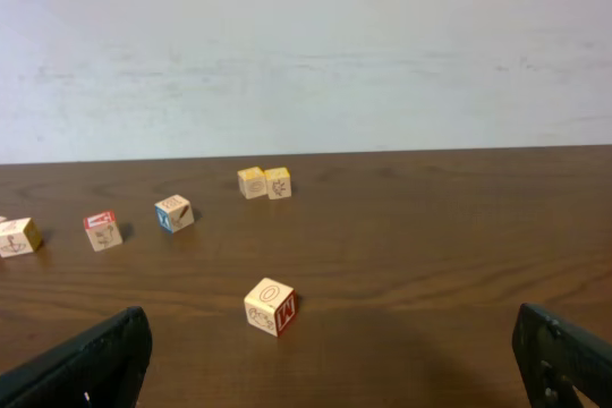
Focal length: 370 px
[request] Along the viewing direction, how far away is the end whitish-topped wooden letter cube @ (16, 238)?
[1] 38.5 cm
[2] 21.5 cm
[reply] 1
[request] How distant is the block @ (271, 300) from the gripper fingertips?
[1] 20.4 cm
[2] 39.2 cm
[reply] 1
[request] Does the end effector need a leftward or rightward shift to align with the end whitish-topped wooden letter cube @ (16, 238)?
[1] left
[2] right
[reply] 1
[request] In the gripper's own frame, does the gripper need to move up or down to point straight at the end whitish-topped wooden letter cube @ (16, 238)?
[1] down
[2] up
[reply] 1
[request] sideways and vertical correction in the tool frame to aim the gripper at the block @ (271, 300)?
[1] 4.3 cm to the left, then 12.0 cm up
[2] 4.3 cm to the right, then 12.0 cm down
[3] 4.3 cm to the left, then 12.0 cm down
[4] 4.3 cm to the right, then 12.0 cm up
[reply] 3
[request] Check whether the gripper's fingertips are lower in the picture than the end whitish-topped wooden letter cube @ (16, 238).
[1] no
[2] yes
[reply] 2
